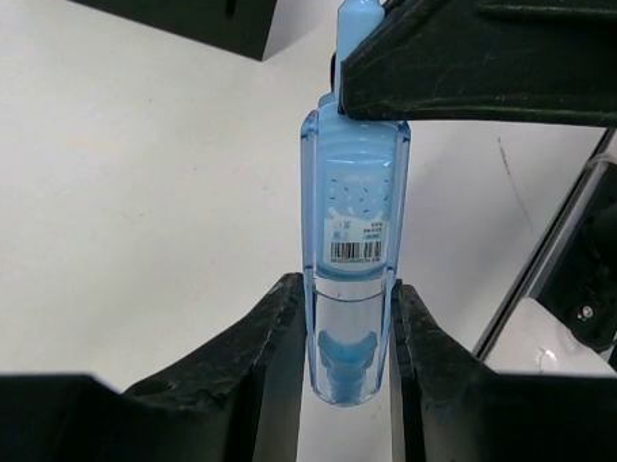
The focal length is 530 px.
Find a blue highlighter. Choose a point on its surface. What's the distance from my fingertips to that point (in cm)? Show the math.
Where the fingertips would meet: pixel (348, 293), depth: about 14.9 cm
Blue highlighter: pixel (353, 161), depth: about 12.6 cm
Ahead = object depth - fingertip depth = 12.6 - 14.9 = -2.3 cm
Right of the fingertips: about 0.2 cm
Down from the fingertips: about -3.4 cm
Distance = sqrt(ahead^2 + right^2 + down^2) = sqrt((-2.3)^2 + 0.2^2 + (-3.4)^2) = 4.1 cm
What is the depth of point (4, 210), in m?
0.32
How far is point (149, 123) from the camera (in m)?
0.38
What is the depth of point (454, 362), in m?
0.09
